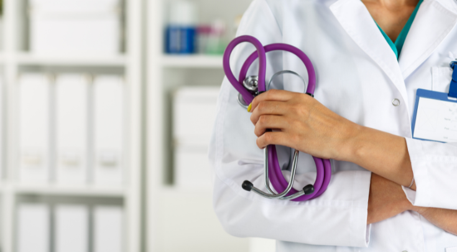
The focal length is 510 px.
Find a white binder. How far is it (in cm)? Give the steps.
Location: (71, 129)
Edge pixels: (71, 74), (71, 182)
Size in the image = 182 - 74 = 108 px
Actual size ~ 31.5 cm
Distance = focal length * actual size / size in the image = 510 * 31.5 / 108 = 148.8 cm
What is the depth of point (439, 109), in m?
0.74
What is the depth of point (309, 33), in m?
0.77
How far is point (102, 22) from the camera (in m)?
1.50
